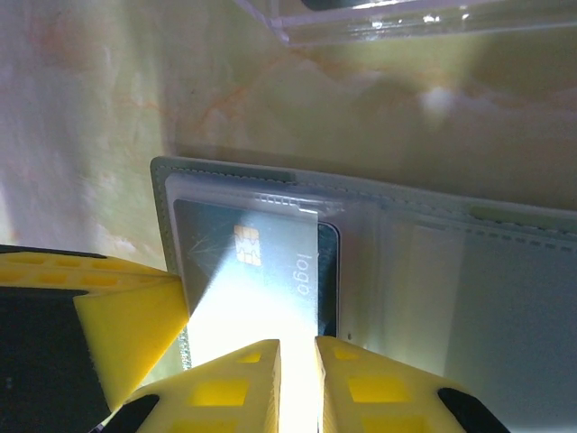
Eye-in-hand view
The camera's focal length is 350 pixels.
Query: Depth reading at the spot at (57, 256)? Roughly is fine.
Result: 12 cm
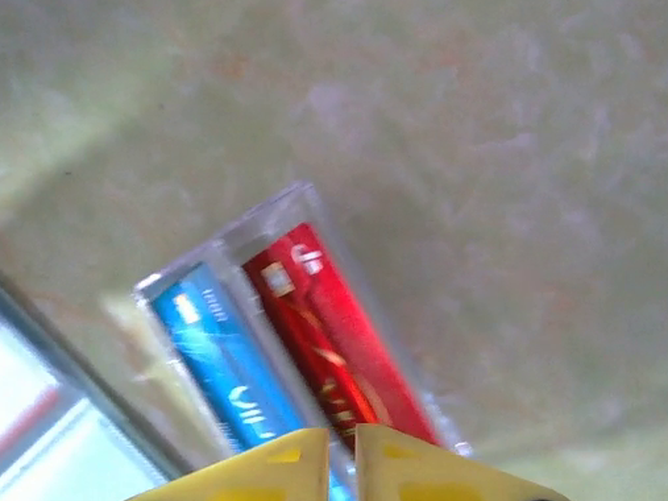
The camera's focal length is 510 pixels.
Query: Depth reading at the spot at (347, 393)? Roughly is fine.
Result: 16 cm
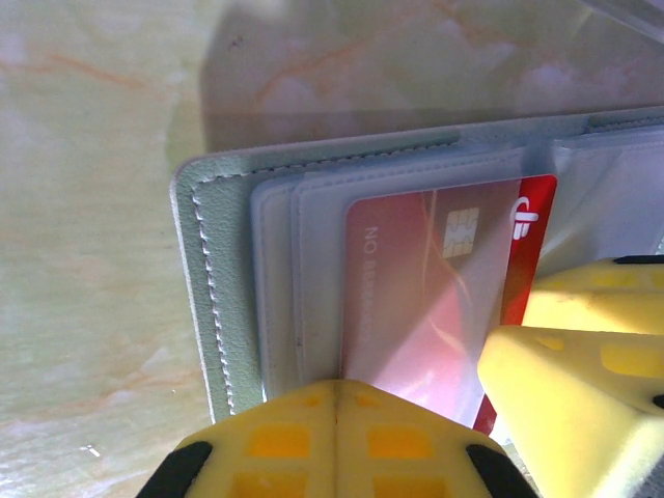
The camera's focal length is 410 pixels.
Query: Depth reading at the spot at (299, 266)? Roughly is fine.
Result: 8 cm
